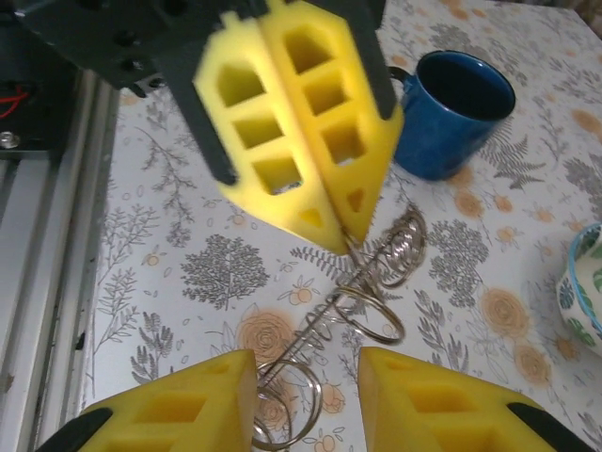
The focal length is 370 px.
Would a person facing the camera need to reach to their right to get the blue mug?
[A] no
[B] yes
A

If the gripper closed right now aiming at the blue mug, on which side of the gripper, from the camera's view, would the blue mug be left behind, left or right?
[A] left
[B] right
B

